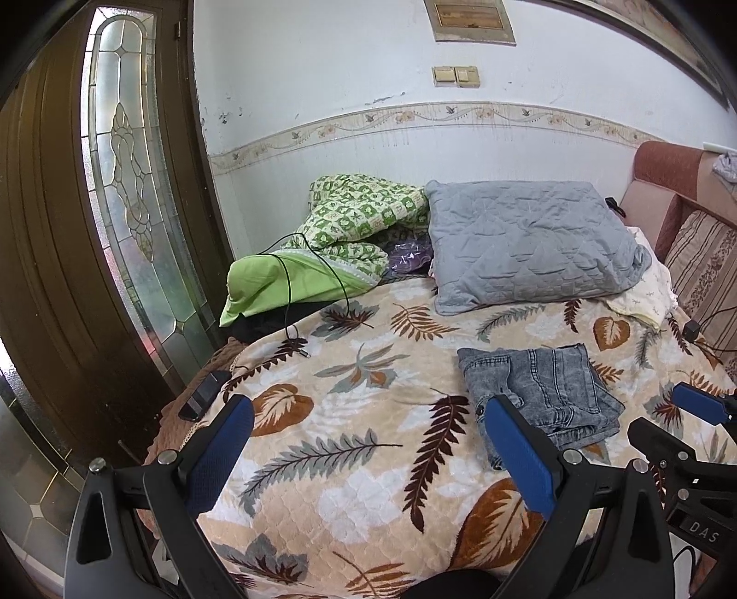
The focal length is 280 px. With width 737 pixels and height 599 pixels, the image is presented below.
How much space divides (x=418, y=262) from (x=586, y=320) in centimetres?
50.7

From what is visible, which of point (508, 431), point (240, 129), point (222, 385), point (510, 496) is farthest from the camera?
point (240, 129)

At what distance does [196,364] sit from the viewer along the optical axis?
92.0cm

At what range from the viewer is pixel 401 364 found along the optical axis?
515mm

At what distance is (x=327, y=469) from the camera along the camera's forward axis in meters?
0.339

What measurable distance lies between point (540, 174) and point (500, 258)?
0.579 meters

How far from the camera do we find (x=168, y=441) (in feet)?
1.298

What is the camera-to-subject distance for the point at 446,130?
83.5 cm

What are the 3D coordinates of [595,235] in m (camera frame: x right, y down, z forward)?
(0.600, -0.214, 0.540)

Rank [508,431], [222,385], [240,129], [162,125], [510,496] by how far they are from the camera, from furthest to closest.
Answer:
[240,129] > [162,125] > [222,385] > [510,496] > [508,431]

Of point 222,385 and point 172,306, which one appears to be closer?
point 222,385

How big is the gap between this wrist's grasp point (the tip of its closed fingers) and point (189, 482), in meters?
0.089

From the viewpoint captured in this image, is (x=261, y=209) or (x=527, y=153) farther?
(x=261, y=209)

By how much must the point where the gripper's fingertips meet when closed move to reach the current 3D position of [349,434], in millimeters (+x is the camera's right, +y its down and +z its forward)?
(-26, 138, 260)

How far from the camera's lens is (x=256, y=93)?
2.737 feet

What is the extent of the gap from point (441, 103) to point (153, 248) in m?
1.128

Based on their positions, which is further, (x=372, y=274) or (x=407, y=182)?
(x=407, y=182)

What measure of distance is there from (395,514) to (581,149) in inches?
51.22

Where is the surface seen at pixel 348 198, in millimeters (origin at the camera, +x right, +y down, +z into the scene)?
(-56, -346, 775)

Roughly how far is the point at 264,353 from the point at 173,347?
0.522 meters

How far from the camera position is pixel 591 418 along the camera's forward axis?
26.4 cm

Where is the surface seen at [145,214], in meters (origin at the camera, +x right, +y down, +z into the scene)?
(-0.738, -0.344, 0.679)

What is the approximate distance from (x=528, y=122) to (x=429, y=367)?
0.985 m

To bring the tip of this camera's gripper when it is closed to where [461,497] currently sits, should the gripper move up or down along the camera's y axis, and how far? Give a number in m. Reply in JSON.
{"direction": "down", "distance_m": 0.185}

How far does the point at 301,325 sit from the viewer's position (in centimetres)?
63.1

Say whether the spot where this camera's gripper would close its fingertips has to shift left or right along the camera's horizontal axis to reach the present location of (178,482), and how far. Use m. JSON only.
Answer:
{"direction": "left", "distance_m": 0.055}

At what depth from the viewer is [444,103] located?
0.781 meters
